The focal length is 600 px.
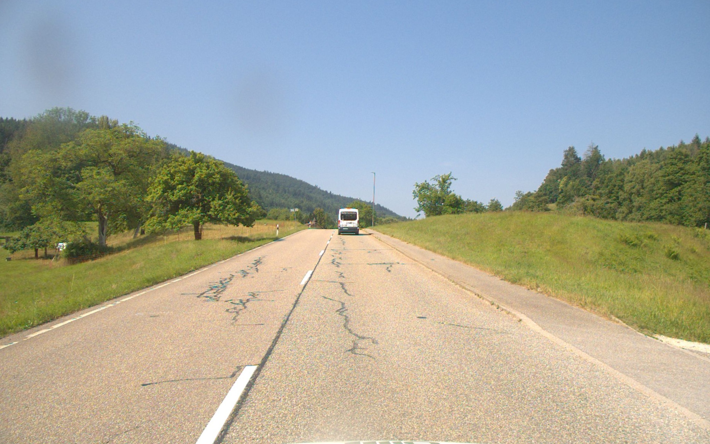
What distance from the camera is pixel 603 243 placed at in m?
28.0

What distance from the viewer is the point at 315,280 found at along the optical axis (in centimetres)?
1566

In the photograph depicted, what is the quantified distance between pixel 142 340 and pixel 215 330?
40.3 inches

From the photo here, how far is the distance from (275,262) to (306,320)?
1355cm

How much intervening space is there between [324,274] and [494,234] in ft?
42.9

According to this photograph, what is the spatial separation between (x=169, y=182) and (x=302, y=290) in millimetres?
30870

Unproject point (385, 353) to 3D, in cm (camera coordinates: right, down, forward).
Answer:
(37, 149, 718)

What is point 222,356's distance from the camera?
6.97m

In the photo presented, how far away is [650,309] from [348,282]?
727 centimetres

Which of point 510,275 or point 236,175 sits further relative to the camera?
point 236,175

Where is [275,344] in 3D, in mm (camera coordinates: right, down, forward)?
(-1007, 1477, 7617)

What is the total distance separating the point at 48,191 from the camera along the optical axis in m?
52.1

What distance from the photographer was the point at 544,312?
1005 cm

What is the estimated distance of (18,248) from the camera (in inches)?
3060

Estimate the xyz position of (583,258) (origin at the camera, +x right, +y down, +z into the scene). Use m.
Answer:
(8.49, 1.30, 22.26)

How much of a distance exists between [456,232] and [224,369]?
2542 cm

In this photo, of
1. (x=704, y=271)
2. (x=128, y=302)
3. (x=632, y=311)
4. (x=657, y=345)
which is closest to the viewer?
(x=657, y=345)

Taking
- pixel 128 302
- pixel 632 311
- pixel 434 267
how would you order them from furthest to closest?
pixel 434 267 > pixel 128 302 > pixel 632 311

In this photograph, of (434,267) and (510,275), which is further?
(434,267)

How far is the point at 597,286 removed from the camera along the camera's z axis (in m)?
12.8

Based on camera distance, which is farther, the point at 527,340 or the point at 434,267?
the point at 434,267

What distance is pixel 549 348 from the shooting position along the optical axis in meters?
7.52

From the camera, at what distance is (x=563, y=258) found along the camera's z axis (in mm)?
22027
